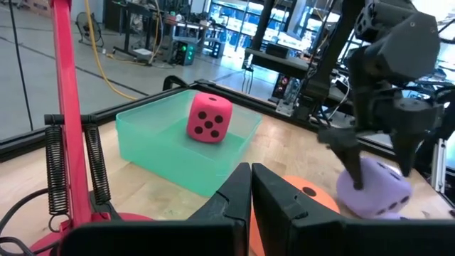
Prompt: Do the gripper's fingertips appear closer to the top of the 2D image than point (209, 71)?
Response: no

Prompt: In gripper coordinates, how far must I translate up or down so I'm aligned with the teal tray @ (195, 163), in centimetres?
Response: down: 9.4 centimetres

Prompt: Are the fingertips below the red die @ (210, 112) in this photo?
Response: yes

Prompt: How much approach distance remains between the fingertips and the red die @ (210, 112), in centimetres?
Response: 33.1 centimetres

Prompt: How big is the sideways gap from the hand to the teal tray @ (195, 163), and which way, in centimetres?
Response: left: 5.7 centimetres

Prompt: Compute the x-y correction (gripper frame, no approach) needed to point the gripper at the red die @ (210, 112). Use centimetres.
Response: left: 4.7 centimetres / down: 6.4 centimetres

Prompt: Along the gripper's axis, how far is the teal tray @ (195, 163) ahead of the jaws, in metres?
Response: 0.182 metres

